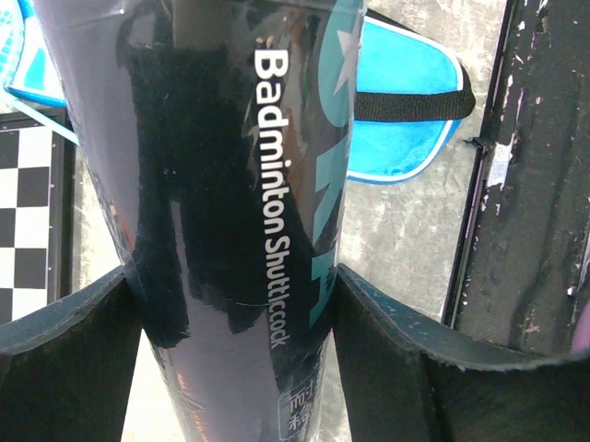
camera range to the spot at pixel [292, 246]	9 cm
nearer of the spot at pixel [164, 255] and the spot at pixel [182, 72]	the spot at pixel [182, 72]
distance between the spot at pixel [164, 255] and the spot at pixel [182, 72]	4 cm
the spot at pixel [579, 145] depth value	27 cm
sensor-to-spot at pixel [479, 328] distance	28 cm
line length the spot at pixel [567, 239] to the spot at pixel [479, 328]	8 cm
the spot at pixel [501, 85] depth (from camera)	28 cm
